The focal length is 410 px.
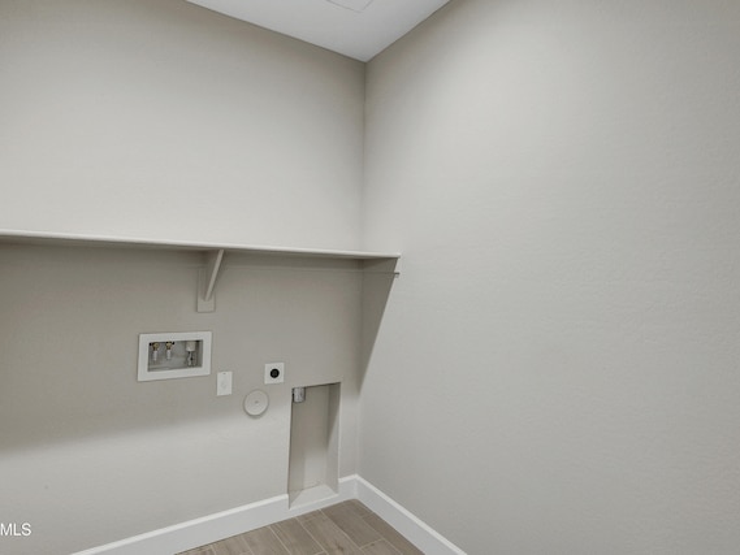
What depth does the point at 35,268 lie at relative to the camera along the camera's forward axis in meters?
1.52

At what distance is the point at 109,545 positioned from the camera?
65.0 inches

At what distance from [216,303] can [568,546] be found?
164cm

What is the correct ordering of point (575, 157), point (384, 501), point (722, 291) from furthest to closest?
1. point (384, 501)
2. point (575, 157)
3. point (722, 291)

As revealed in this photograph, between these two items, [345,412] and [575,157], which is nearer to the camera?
[575,157]

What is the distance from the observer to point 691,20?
1110mm

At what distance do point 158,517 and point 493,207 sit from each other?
6.30 feet

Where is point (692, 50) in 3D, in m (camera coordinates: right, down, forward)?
(0.83, -0.59, 1.11)

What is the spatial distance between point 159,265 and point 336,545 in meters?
1.49

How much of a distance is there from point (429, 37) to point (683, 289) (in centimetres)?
151

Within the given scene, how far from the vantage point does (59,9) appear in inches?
61.7

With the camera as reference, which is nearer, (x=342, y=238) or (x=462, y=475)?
(x=462, y=475)

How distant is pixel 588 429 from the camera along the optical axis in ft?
4.30

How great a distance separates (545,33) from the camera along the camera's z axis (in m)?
1.45

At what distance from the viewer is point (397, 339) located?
6.86 ft

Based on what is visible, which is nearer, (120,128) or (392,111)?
(120,128)

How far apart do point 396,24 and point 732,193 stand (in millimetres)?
1599

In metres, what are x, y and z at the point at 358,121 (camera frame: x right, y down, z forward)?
(-0.07, -0.89, 2.35)

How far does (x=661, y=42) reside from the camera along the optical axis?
1.17 meters

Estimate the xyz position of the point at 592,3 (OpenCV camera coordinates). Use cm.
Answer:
(69, -86, 132)

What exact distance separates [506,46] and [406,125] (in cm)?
59

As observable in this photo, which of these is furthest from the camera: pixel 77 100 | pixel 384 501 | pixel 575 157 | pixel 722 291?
pixel 384 501

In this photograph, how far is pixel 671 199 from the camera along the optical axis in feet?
3.72
